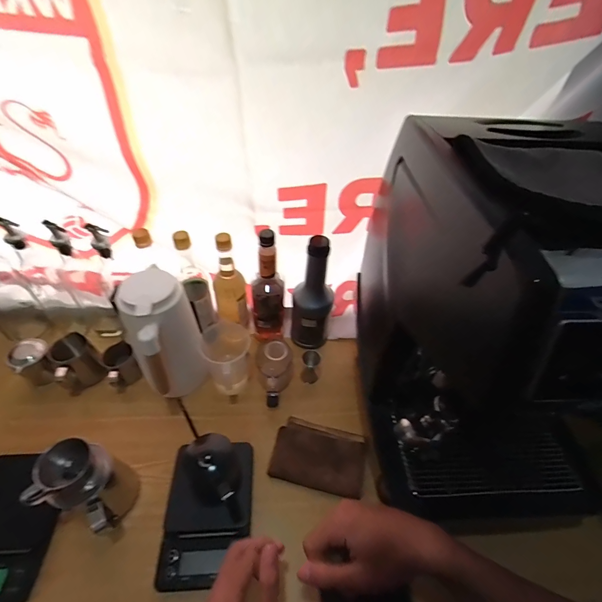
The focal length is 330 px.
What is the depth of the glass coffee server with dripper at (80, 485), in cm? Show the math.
Edges: (34, 463), (135, 503)
True size ≈ 15.4 cm
Size in pixels = √((135 − 34)² + (503 − 463)²) = 109 px
Distance = focal length × true size / size in pixels = 330 × 15.4 / 109 = 46.6 cm
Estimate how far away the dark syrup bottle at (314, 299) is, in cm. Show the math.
Edges: (317, 234), (310, 349)
True size ≈ 23.9 cm
Size in pixels = √((317 − 310)² + (349 − 234)²) = 115 px
Distance = focal length × true size / size in pixels = 330 × 23.9 / 115 = 68.6 cm
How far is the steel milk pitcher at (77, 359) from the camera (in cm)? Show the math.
Edges: (61, 337), (88, 387)
True size ≈ 11.0 cm
Size in pixels = √((88 − 61)² + (387 − 337)²) = 57 px
Distance = focal length × true size / size in pixels = 330 × 11.0 / 57 = 63.7 cm
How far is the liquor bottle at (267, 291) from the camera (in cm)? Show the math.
Edges: (265, 229), (270, 339)
True size ≈ 22.8 cm
Size in pixels = √((270 − 265)² + (339 − 229)²) = 110 px
Distance = focal length × true size / size in pixels = 330 × 22.8 / 110 = 68.4 cm
